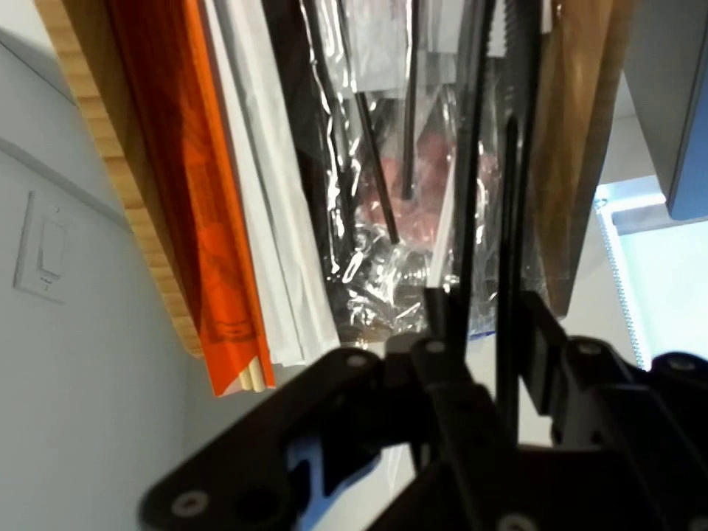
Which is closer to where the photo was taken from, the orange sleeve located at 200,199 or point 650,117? The orange sleeve located at 200,199 is nearer the lens.
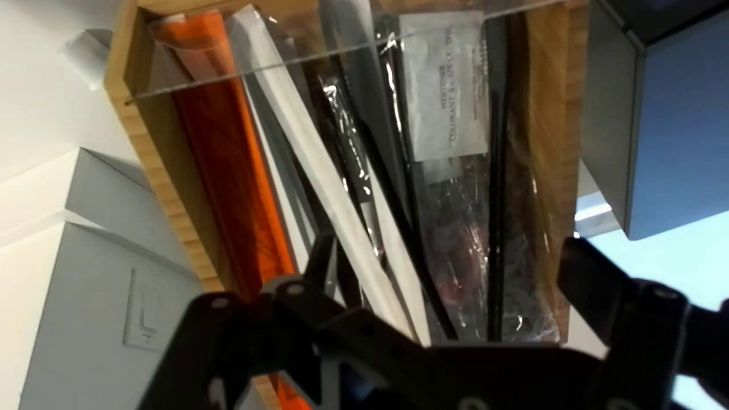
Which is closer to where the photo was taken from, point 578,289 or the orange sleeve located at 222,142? Point 578,289 is nearer the lens.
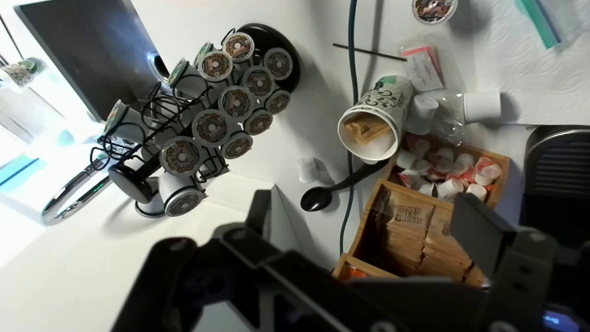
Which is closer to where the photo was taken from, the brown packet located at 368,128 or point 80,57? The brown packet located at 368,128 is nearer the lens.
